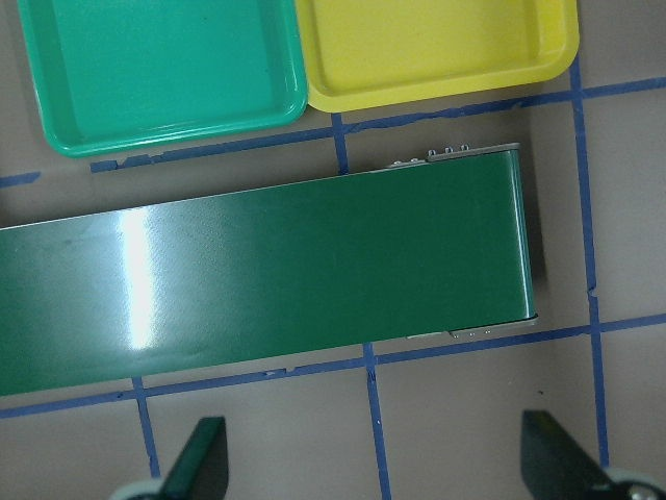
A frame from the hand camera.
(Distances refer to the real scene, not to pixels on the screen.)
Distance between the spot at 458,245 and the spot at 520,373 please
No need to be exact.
18 cm
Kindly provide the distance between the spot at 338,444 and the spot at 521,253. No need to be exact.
28 cm
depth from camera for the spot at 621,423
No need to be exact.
52 cm
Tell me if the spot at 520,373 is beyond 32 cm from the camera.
yes
